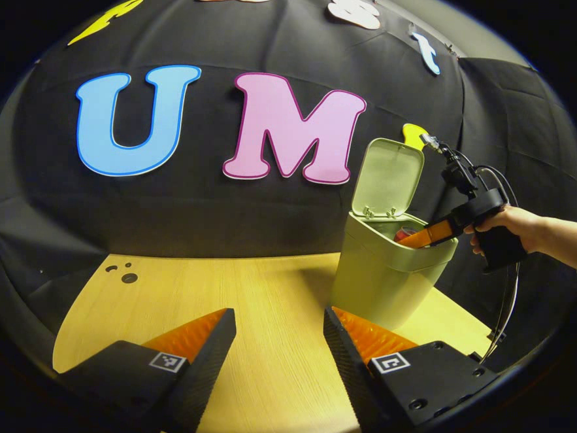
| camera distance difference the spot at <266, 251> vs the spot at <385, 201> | 17.2 cm |
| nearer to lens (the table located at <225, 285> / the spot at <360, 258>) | the spot at <360, 258> |
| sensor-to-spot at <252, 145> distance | 45.9 cm |
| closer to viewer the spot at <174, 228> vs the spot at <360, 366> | the spot at <360, 366> |
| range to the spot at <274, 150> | 48.1 cm |
